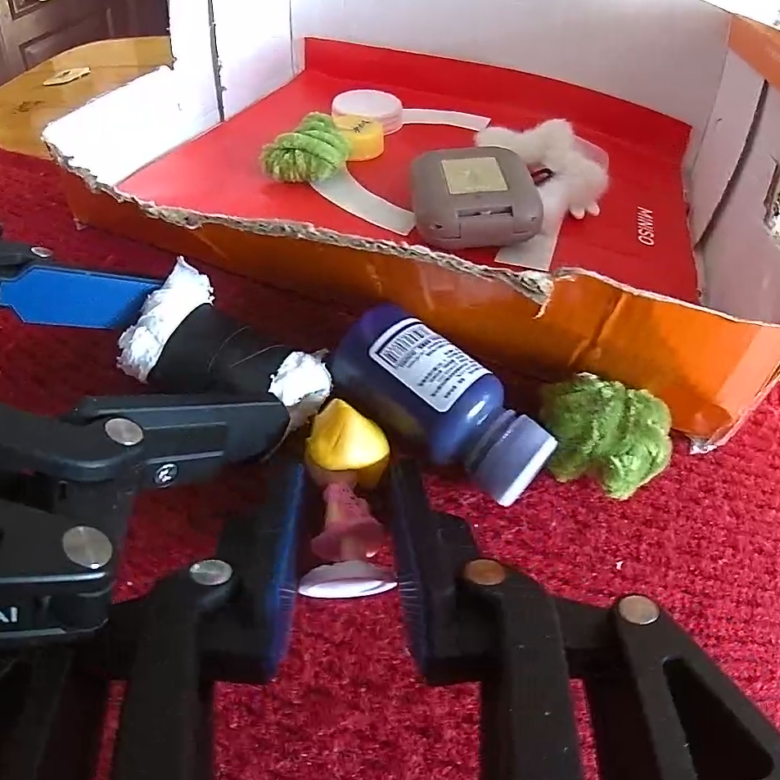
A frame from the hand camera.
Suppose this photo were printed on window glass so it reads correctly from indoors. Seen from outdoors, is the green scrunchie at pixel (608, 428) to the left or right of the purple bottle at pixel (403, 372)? left
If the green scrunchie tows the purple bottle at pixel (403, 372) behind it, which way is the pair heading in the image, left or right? right
